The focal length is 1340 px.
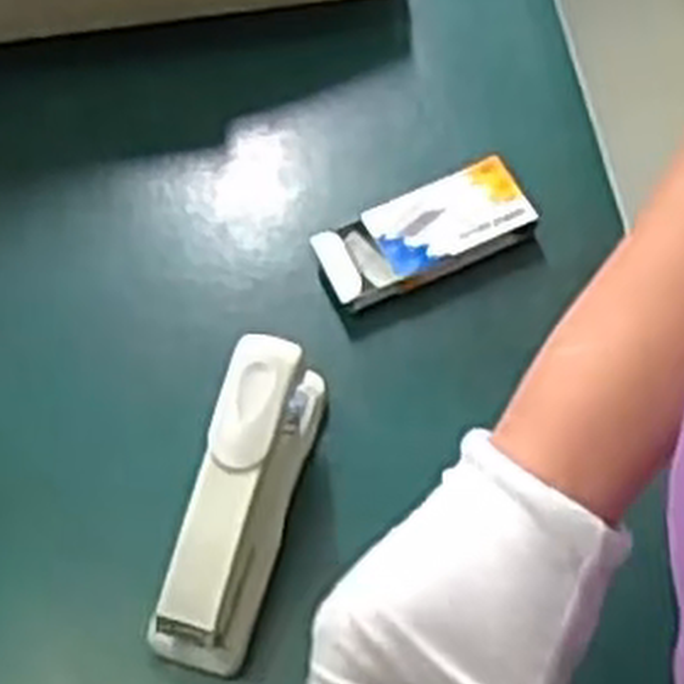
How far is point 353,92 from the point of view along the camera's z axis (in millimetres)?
647

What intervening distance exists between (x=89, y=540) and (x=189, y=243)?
13.9 centimetres

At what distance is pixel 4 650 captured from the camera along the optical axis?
53.1 centimetres

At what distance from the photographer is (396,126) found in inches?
24.58

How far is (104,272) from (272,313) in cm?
8.3

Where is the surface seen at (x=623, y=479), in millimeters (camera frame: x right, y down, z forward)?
(74, 35, 366)

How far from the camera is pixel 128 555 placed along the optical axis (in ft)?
1.803

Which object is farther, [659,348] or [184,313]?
[184,313]

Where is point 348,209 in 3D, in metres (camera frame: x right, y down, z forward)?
(0.003, -0.058, 0.589)

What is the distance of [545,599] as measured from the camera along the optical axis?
0.365 m

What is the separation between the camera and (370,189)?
0.595m

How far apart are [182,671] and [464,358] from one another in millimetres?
171

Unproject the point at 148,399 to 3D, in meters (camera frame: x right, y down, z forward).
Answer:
(-0.083, 0.024, 0.578)

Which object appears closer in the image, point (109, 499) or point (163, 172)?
point (109, 499)

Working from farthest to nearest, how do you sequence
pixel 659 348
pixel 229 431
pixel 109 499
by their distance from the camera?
pixel 109 499 → pixel 229 431 → pixel 659 348

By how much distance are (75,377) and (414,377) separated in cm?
14.6

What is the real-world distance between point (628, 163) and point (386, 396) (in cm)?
104.4

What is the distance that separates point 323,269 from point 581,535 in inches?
9.52

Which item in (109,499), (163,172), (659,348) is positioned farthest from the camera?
(163,172)

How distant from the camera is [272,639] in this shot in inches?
20.76

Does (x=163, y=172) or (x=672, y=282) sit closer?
(x=672, y=282)

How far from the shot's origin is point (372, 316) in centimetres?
57.4

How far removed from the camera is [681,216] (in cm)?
36.7
